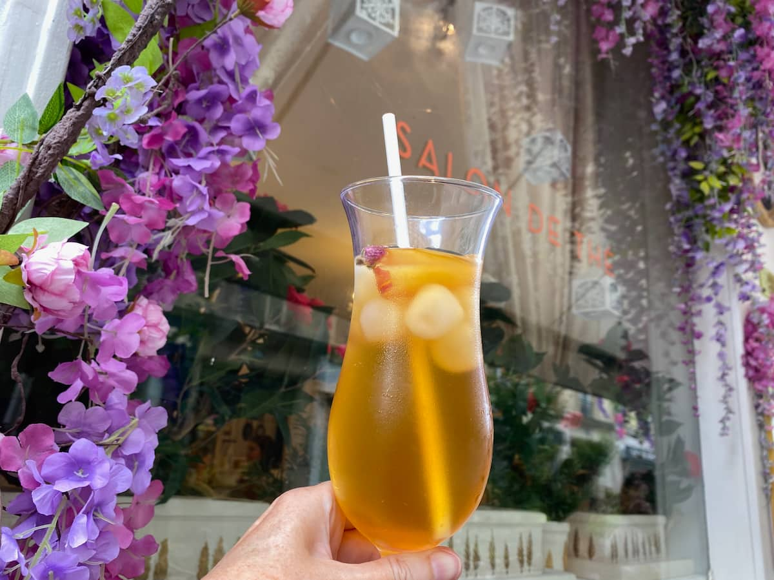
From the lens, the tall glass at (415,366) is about 34 centimetres away.
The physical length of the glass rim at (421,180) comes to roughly 8 centimetres.
